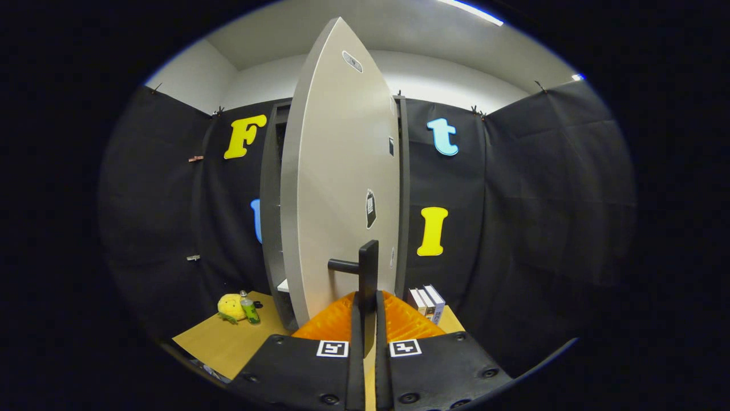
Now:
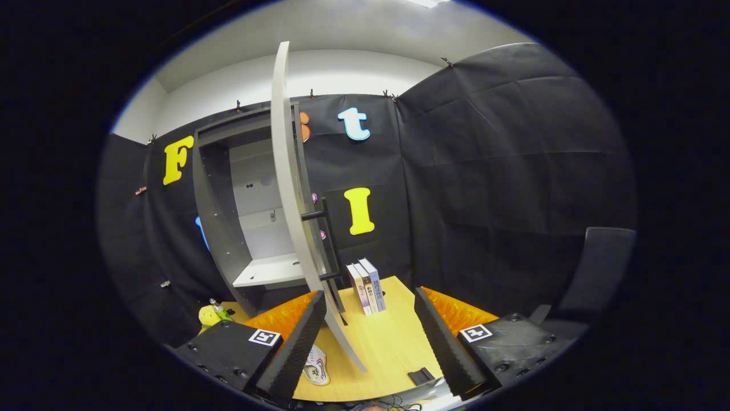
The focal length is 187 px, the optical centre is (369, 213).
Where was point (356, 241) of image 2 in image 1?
[420, 262]
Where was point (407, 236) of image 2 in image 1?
[471, 267]
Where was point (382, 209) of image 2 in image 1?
[455, 234]
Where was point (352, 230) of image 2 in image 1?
[420, 251]
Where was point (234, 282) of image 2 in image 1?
[279, 284]
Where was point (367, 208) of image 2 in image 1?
[441, 230]
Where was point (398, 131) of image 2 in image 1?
[485, 153]
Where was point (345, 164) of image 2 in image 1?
[428, 178]
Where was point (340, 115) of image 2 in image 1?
[429, 124]
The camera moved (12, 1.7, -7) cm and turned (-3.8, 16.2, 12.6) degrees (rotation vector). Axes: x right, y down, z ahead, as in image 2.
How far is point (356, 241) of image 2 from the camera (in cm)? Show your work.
Match in image 1: (420, 262)
Lens distortion: too large to triangulate
Estimated depth ≈ 101.1 cm
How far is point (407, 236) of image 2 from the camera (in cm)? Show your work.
Match in image 1: (471, 267)
Lens distortion: too large to triangulate
Estimated depth ≈ 111.8 cm
